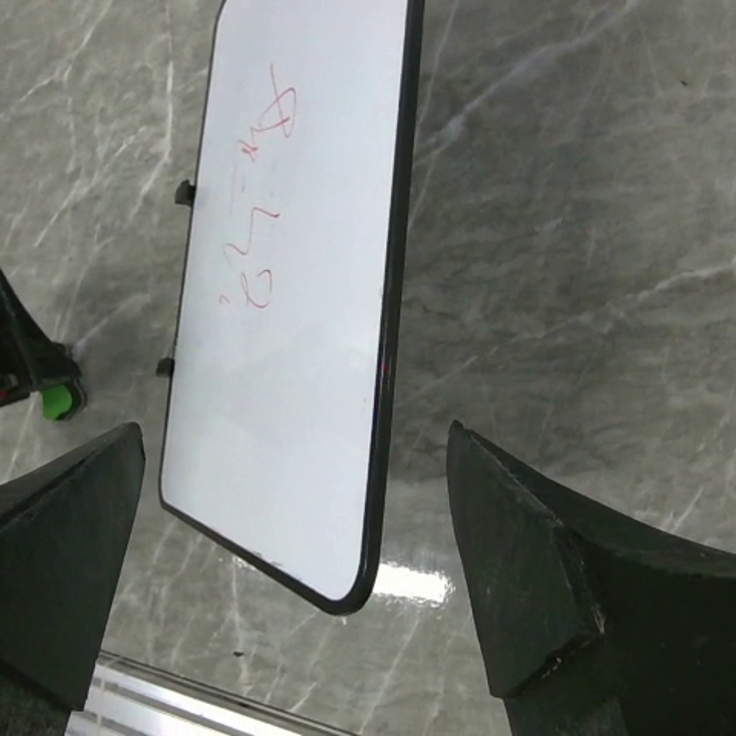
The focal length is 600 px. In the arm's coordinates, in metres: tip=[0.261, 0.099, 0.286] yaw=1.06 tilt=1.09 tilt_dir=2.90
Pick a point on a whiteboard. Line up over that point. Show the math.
Whiteboard: pixel (275, 460)
Going straight down, the gripper lands at: (391, 444)
Error right in the image ≈ -0.074 m
Error up in the image ≈ -0.007 m
Image right, in the arm's axes = (cos(yaw), sin(yaw)) = (cos(1.06), sin(1.06)) = (0.489, 0.872)
Image up, in the arm's axes = (-sin(yaw), cos(yaw)) = (-0.872, 0.489)
Move = error right · image right + error up · image up = -0.074 · (0.489, 0.872) + (-0.007) · (-0.872, 0.489) = (-0.030, -0.068) m
Target = tip + move = (0.261, 0.099) + (-0.030, -0.068) = (0.231, 0.031) m
Distance to move = √((-0.030)² + (-0.068)²) = 0.074 m
Lined up before the move (within 0.02 m)? 0.074 ≥ 0.02, so no
